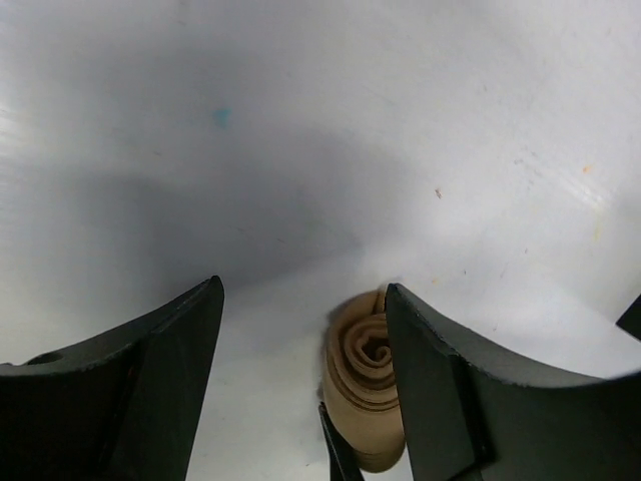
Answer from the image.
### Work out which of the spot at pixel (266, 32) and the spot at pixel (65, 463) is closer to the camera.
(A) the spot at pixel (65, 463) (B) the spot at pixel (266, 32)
(A)

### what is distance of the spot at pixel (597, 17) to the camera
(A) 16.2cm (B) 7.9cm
(A)

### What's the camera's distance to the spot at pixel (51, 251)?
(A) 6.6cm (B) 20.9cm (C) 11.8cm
(C)

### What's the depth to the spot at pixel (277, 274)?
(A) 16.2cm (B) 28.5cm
(A)

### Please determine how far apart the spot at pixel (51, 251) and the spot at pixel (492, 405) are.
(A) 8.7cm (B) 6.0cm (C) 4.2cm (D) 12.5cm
(D)

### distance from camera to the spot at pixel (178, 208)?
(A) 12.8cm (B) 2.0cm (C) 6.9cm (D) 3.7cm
(A)

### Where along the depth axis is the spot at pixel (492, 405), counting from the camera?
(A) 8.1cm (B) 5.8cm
(B)

